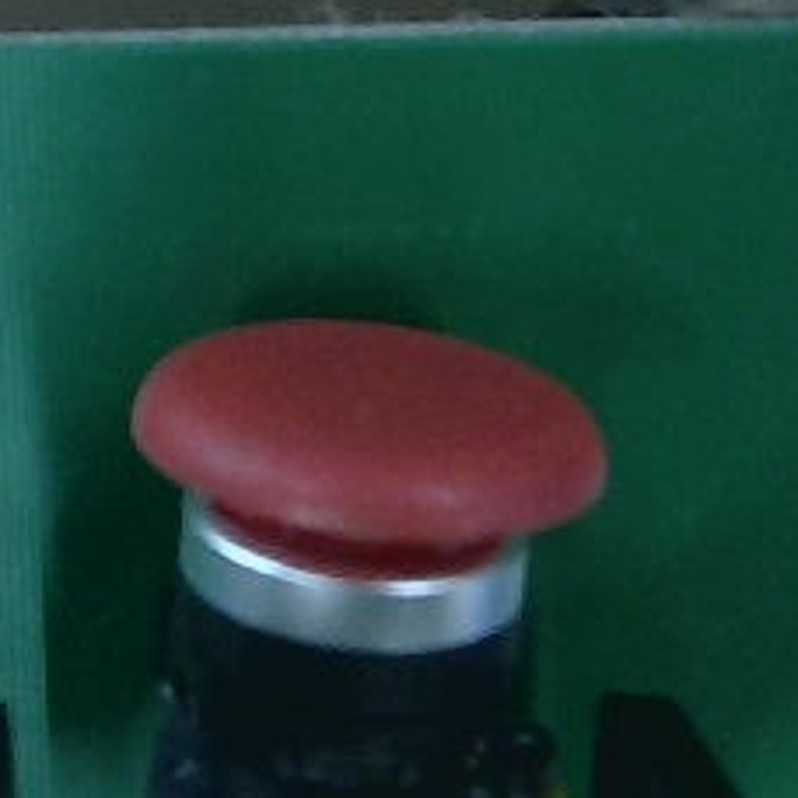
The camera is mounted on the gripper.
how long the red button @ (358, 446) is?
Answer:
41 millimeters.
